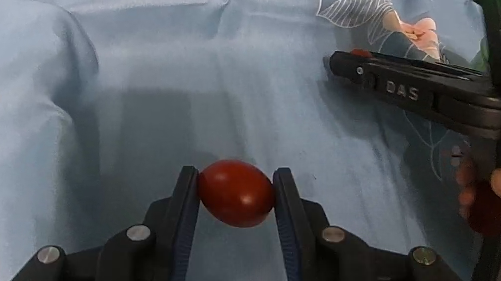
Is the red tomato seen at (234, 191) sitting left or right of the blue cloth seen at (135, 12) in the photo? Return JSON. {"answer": "right"}
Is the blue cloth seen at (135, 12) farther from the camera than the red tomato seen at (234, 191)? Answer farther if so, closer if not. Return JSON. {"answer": "farther"}
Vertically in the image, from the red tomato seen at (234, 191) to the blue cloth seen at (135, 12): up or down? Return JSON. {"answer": "up"}
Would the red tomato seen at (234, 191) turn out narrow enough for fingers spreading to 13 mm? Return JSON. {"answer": false}
